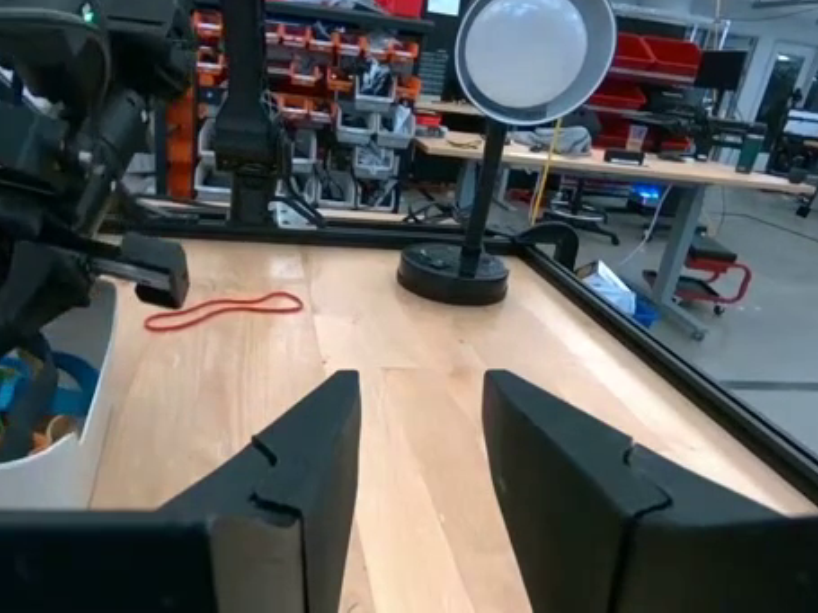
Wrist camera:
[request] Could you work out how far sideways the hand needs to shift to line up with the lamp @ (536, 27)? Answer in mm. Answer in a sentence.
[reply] Measured left/right from the fingertips, the lamp @ (536, 27) sits 124 mm to the right.
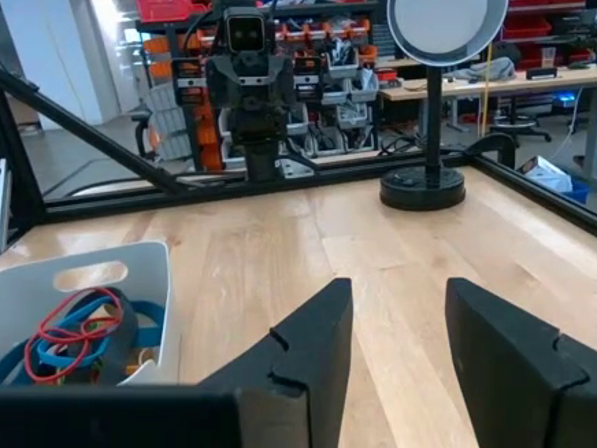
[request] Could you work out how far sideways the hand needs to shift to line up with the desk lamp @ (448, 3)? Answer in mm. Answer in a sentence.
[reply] Measured left/right from the fingertips, the desk lamp @ (448, 3) sits 85 mm to the right.
